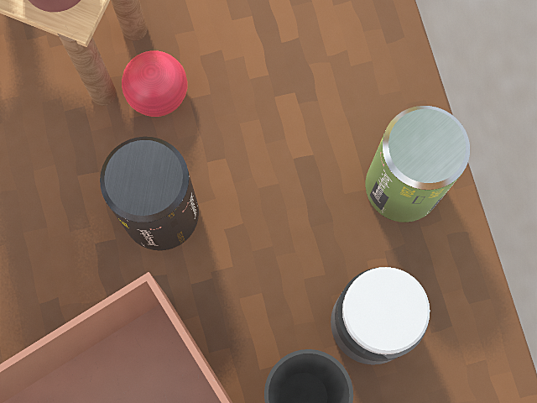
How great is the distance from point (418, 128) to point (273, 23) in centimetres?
21.5

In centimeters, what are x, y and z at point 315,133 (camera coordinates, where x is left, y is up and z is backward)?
(-4.1, 6.0, -80.6)

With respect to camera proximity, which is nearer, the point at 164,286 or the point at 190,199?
the point at 190,199

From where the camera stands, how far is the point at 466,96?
1622 millimetres

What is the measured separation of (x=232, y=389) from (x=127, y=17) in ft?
1.076

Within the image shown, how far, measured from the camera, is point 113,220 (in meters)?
0.786

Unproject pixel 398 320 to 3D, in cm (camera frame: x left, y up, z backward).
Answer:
(-9.6, -8.8, -66.9)

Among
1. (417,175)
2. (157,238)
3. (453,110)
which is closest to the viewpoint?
(417,175)

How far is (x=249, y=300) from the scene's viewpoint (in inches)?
30.34

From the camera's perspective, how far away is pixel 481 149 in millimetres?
1617

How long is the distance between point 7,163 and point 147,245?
0.496ft

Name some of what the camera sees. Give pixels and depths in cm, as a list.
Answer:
- can [416, 163]: 67.3 cm
- ball [154, 83]: 75.8 cm

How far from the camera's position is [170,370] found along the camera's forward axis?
0.753 meters

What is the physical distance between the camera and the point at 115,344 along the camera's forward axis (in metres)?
0.758

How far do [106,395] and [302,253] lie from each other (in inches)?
7.98

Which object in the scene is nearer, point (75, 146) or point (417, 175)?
point (417, 175)

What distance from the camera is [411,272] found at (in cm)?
77.7

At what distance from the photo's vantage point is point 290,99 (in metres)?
0.813
